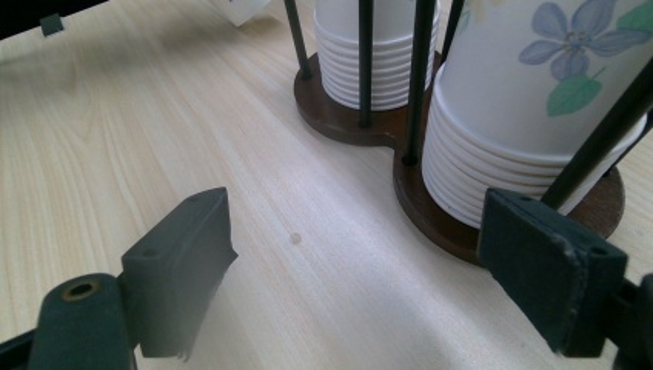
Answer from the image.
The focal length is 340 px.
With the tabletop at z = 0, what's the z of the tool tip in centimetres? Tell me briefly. I'd estimate 6.0 cm.
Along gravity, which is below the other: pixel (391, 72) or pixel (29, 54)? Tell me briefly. It's pixel (29, 54).
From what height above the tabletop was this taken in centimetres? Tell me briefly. The camera is at 15.4 cm.
